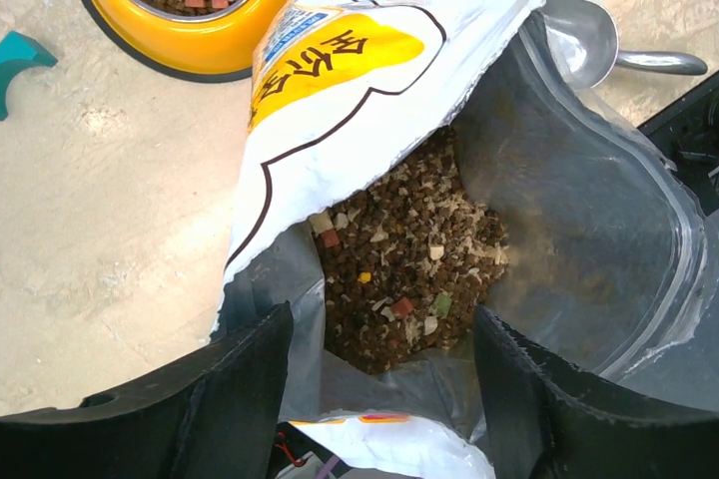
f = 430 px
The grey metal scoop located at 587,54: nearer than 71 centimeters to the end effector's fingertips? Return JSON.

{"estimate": true}

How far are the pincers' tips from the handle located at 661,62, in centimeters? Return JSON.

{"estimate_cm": 39.5}

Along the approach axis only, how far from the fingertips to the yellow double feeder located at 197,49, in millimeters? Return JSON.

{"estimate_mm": 279}

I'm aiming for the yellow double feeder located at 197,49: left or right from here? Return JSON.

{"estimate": "left"}

